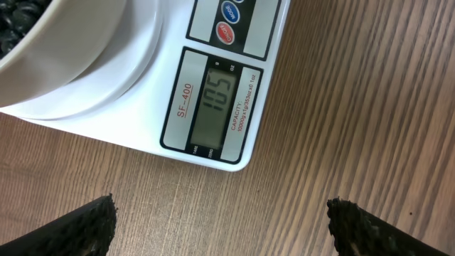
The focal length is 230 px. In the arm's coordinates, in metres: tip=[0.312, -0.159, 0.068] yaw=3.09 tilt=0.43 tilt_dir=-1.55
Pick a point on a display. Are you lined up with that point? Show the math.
Display: pixel (220, 80)
Spot straight below the gripper: (230, 170)
Offset right in the image ~ -0.007 m
Offset up in the image ~ 0.065 m
Image right, in the arm's axes = (cos(yaw), sin(yaw)) = (cos(3.09), sin(3.09)) = (-0.999, 0.052)
Image up, in the arm's axes = (-sin(yaw), cos(yaw)) = (-0.052, -0.999)
Move = offset right * image right + offset up * image up = -0.007 * (-0.999, 0.052) + 0.065 * (-0.052, -0.999) = (0.004, -0.065) m
Target = tip + move = (0.312, -0.159) + (0.004, -0.065) = (0.316, -0.224) m
Distance to move = sqrt(0.004**2 + (-0.065)**2) = 0.065 m
Lined up (within 0.02 m)? 0.065 >= 0.02, so no
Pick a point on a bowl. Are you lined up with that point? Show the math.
Bowl: pixel (65, 41)
Spot straight below the gripper: (230, 170)
Offset right in the image ~ -0.056 m
Offset up in the image ~ 0.064 m
Image right, in the arm's axes = (cos(yaw), sin(yaw)) = (cos(3.09), sin(3.09)) = (-0.999, 0.052)
Image up, in the arm's axes = (-sin(yaw), cos(yaw)) = (-0.052, -0.999)
Move = offset right * image right + offset up * image up = -0.056 * (-0.999, 0.052) + 0.064 * (-0.052, -0.999) = (0.053, -0.067) m
Target = tip + move = (0.312, -0.159) + (0.053, -0.067) = (0.365, -0.226) m
Distance to move = sqrt(0.053**2 + (-0.067)**2) = 0.085 m
Lined up (within 0.02 m)? 0.085 >= 0.02, so no
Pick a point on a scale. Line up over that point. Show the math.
Scale: pixel (166, 98)
Spot straight below the gripper: (230, 170)
Offset right in the image ~ -0.042 m
Offset up in the image ~ 0.052 m
Image right, in the arm's axes = (cos(yaw), sin(yaw)) = (cos(3.09), sin(3.09)) = (-0.999, 0.052)
Image up, in the arm's axes = (-sin(yaw), cos(yaw)) = (-0.052, -0.999)
Move = offset right * image right + offset up * image up = -0.042 * (-0.999, 0.052) + 0.052 * (-0.052, -0.999) = (0.039, -0.054) m
Target = tip + move = (0.312, -0.159) + (0.039, -0.054) = (0.351, -0.213) m
Distance to move = sqrt(0.039**2 + (-0.054)**2) = 0.067 m
Lined up already (within 0.02 m)? 0.067 >= 0.02, so no
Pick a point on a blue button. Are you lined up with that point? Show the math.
Blue button: pixel (229, 10)
Spot straight below the gripper: (230, 170)
Offset right in the image ~ -0.002 m
Offset up in the image ~ 0.111 m
Image right, in the arm's axes = (cos(yaw), sin(yaw)) = (cos(3.09), sin(3.09)) = (-0.999, 0.052)
Image up, in the arm's axes = (-sin(yaw), cos(yaw)) = (-0.052, -0.999)
Move = offset right * image right + offset up * image up = -0.002 * (-0.999, 0.052) + 0.111 * (-0.052, -0.999) = (-0.004, -0.111) m
Target = tip + move = (0.312, -0.159) + (-0.004, -0.111) = (0.308, -0.270) m
Distance to move = sqrt((-0.004)**2 + (-0.111)**2) = 0.111 m
Lined up (within 0.02 m)? 0.111 >= 0.02, so no
